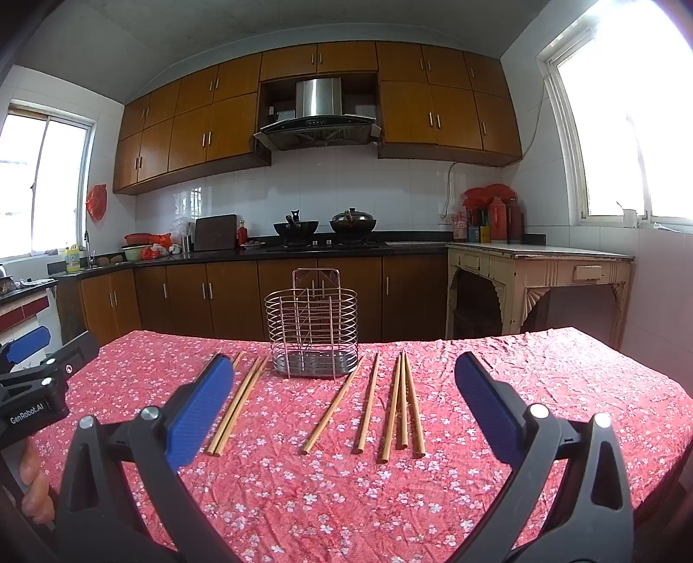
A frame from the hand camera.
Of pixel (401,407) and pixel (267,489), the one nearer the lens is pixel (267,489).
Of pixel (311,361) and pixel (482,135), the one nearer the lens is pixel (311,361).
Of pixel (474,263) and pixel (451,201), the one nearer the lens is pixel (474,263).
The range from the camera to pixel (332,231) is 2.085 meters.
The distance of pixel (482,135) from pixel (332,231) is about 1.405 meters.
